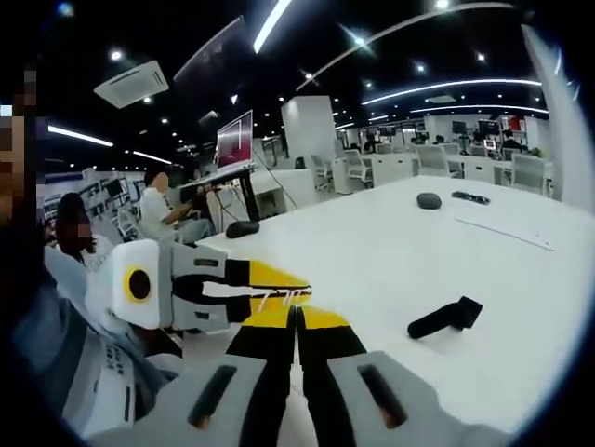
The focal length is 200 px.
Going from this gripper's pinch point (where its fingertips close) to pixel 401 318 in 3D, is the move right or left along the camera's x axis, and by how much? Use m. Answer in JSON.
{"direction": "right", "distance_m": 0.105}

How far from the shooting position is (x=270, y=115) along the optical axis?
15.900 ft

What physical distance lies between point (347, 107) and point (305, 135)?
6.106 feet

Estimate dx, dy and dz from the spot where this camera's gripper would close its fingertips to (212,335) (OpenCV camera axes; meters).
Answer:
(-0.113, 0.082, 0.065)

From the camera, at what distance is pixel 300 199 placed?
218.2cm

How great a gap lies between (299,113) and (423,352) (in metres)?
4.652

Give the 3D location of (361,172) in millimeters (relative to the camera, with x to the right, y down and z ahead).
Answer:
(1072, -818, 3072)

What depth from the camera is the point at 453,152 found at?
251.2 cm

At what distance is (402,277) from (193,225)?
1699 mm

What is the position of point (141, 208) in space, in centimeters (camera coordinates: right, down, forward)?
(-124.8, -11.3, 122.4)

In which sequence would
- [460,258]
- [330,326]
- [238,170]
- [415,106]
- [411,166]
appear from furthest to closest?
[415,106], [411,166], [238,170], [460,258], [330,326]

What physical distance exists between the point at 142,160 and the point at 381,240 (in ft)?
20.829

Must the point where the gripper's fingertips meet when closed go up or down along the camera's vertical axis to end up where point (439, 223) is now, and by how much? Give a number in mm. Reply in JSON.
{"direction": "up", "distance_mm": 53}

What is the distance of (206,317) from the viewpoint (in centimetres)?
13.4

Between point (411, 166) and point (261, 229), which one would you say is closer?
point (261, 229)

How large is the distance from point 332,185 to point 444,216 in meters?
3.707

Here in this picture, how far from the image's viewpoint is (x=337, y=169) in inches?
139.62

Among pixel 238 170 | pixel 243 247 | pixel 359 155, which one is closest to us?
pixel 243 247

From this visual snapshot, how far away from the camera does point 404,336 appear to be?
6.03 inches

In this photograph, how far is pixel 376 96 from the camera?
4129mm

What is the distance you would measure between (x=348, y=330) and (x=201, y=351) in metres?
0.184

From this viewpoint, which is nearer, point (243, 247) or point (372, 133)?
point (243, 247)

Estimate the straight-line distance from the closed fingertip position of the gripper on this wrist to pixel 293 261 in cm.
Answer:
22.2

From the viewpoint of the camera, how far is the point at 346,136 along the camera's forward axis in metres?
4.949

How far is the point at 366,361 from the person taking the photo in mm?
55

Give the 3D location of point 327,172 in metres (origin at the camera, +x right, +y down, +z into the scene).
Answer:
(0.662, -1.049, 4.058)

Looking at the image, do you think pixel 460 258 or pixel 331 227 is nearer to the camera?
pixel 460 258
